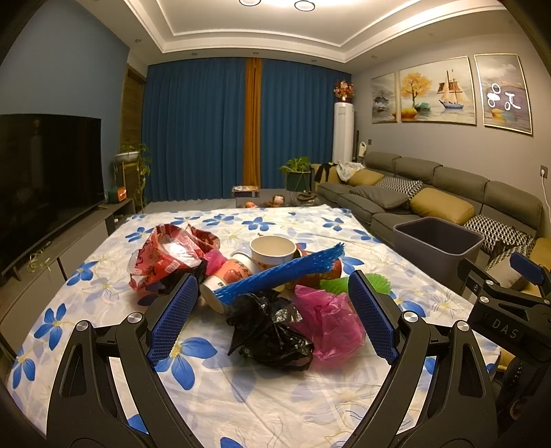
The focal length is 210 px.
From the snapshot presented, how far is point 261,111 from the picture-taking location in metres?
3.094

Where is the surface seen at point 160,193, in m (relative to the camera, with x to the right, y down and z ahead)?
(-1.881, -0.432, 3.135)

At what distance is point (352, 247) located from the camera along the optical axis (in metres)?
0.501

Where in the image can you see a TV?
(45, 179)

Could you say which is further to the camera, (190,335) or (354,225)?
(354,225)

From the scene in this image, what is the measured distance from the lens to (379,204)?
5.968 ft

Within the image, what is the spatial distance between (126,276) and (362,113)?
12.562 ft

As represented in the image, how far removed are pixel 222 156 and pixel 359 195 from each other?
2.176 m

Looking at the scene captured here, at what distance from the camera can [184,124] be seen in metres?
2.887

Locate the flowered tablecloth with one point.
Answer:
(282, 407)

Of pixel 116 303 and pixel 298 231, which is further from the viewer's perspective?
pixel 298 231

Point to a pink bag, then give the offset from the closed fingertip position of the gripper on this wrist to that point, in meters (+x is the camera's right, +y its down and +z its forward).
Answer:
(331, 324), offset (0.065, 0.083, 0.078)

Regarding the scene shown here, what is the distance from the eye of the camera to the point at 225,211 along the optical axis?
739mm

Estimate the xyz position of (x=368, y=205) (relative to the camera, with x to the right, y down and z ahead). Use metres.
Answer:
(0.913, -0.135, 1.864)

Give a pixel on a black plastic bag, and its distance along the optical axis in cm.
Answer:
(272, 334), 21.5 cm

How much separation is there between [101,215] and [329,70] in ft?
13.221

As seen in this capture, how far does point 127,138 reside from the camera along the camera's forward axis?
229.0cm

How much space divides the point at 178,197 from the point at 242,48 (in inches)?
103.61

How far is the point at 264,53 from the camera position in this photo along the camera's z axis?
2587 mm

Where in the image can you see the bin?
(437, 245)

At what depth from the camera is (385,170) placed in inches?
96.92

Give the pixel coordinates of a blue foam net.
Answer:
(279, 276)

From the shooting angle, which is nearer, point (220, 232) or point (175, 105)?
point (220, 232)
